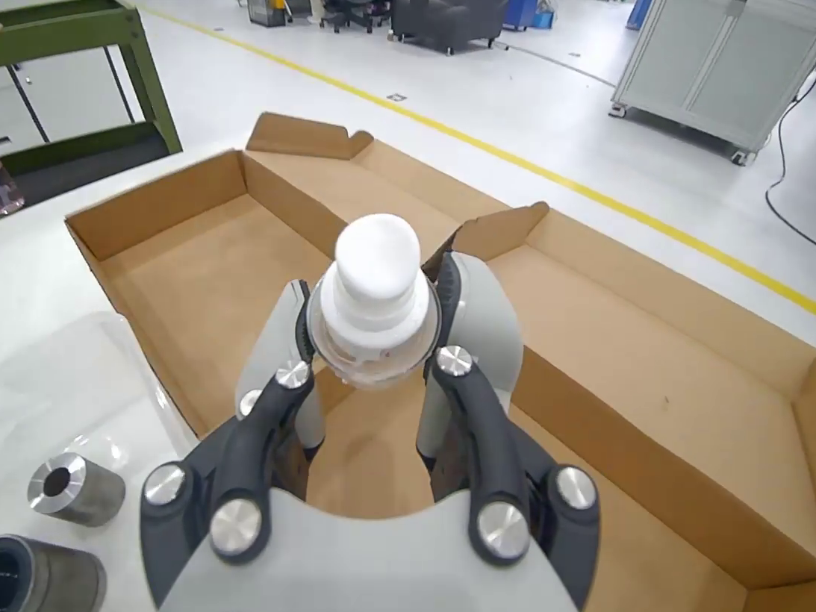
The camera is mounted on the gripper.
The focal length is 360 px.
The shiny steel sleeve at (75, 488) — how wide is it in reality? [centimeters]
4.0 cm wide.
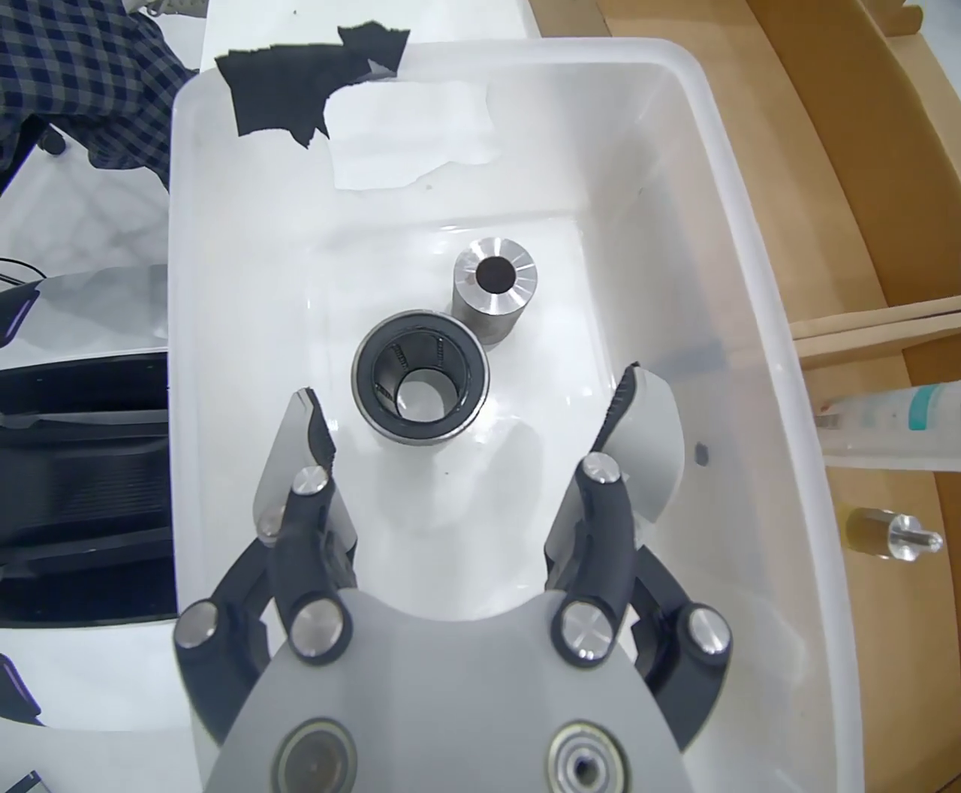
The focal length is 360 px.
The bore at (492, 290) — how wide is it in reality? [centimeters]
1.8 cm wide.
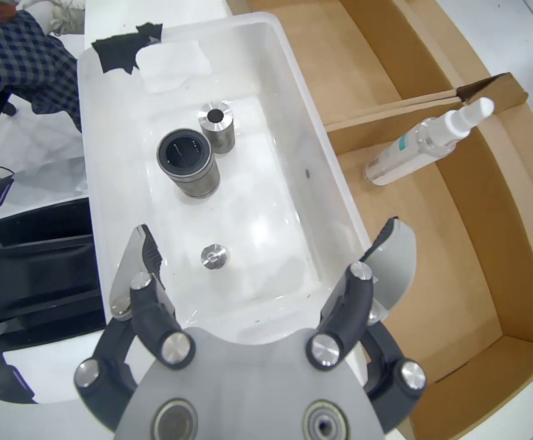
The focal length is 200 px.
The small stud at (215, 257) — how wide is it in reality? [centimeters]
2.5 cm wide.
